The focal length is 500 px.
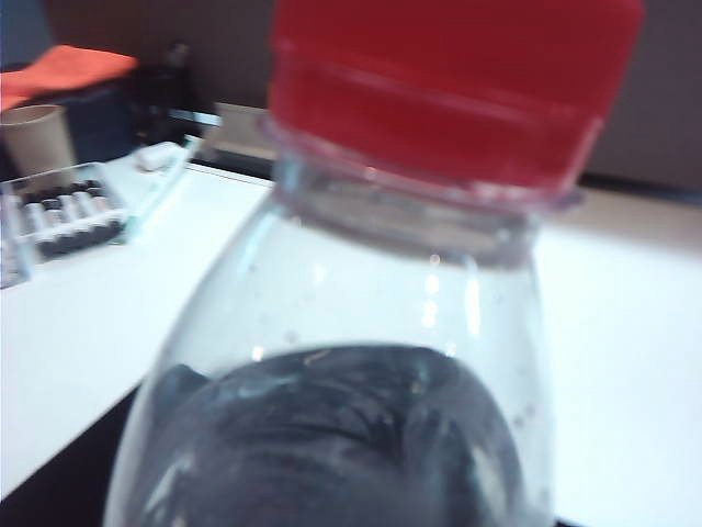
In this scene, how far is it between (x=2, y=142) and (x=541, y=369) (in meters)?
0.597

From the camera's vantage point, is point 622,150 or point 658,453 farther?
point 622,150

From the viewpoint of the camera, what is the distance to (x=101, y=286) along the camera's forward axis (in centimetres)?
43.9

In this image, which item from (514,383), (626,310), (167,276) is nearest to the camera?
(514,383)

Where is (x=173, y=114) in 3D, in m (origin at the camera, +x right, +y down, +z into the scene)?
(-0.270, -0.217, 0.739)

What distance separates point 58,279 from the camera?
0.451m

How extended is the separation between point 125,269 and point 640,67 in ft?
1.674

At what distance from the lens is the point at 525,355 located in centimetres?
34.2

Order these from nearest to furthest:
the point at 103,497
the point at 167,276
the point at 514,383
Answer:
1. the point at 103,497
2. the point at 514,383
3. the point at 167,276

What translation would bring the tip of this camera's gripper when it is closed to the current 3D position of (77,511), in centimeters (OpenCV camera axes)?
(-13.5, 9.0, 16.0)

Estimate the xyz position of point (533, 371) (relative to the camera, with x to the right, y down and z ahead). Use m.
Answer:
(0.116, 0.072, 0.329)

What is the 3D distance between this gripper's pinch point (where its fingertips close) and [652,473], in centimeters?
24.7

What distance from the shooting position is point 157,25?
0.748 m

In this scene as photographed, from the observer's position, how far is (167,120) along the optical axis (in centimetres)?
73.6

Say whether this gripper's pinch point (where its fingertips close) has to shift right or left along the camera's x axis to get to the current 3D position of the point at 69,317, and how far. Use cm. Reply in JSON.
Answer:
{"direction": "left", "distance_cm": 22.1}

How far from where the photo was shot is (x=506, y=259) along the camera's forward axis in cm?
44.2

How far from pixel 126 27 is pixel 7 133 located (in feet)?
1.072

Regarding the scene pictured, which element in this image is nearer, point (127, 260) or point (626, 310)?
point (626, 310)

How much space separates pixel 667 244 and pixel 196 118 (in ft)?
2.134

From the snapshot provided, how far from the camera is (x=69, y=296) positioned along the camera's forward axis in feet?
1.397

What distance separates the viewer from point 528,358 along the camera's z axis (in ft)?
1.115

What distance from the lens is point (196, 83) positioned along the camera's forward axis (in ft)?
2.518

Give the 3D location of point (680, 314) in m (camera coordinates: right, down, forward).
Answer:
(0.240, 0.039, 0.372)

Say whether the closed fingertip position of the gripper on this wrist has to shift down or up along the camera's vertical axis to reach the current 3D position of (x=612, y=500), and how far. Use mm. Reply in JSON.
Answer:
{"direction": "down", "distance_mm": 83}

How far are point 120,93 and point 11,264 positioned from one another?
34.2 centimetres

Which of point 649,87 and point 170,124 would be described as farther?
point 170,124

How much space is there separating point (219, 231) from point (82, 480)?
288 millimetres
